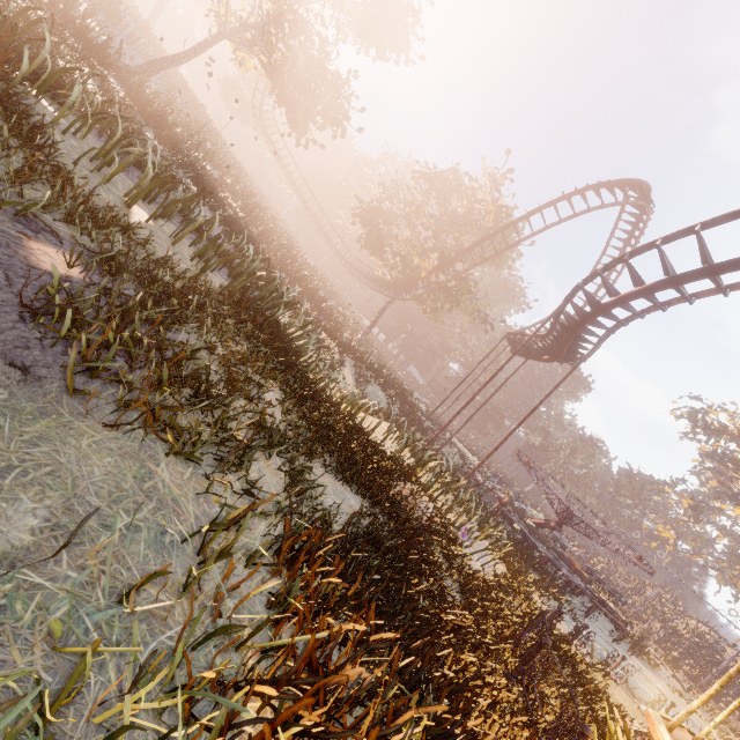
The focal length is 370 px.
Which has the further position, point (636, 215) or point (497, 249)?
point (497, 249)

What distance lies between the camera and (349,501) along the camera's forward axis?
6605 millimetres

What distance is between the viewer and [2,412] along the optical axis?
6.53 feet

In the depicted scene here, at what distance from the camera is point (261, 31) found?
17.4m

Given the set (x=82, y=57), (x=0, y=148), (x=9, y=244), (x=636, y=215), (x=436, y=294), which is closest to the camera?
(x=9, y=244)

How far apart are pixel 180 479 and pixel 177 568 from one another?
2.48ft

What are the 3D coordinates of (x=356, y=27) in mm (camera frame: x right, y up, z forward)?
(-729, 18792, 20281)

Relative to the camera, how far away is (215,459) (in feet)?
10.6

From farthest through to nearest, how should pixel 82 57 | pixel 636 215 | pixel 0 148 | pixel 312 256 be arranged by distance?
pixel 312 256, pixel 636 215, pixel 82 57, pixel 0 148

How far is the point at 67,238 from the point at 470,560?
35.4ft

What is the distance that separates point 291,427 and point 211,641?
205 inches

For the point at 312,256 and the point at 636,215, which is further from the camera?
the point at 312,256

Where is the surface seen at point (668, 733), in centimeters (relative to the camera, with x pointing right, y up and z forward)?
(504, -613, 624)

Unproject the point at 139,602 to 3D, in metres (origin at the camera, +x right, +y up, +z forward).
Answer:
(-1.10, -1.11, 1.76)

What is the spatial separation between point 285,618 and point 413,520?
6.01 metres

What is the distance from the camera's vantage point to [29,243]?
356 cm

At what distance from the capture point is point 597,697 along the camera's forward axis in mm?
10031

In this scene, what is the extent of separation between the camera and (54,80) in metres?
6.63

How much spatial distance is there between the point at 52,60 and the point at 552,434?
8463 cm

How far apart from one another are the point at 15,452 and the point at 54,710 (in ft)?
4.04

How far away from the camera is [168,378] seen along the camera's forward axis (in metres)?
3.27

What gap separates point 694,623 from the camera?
40.6 m

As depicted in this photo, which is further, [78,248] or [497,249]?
[497,249]
